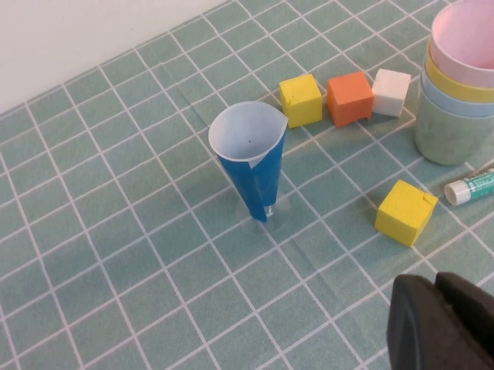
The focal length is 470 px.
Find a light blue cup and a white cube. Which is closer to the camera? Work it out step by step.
Light blue cup: pixel (458, 107), depth ≈ 36.4 cm
White cube: pixel (390, 88), depth ≈ 46.2 cm
Compare the depths: 36.4 < 46.2
Answer: light blue cup
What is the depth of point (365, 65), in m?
0.521
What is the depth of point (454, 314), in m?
0.093
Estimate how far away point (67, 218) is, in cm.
46.5
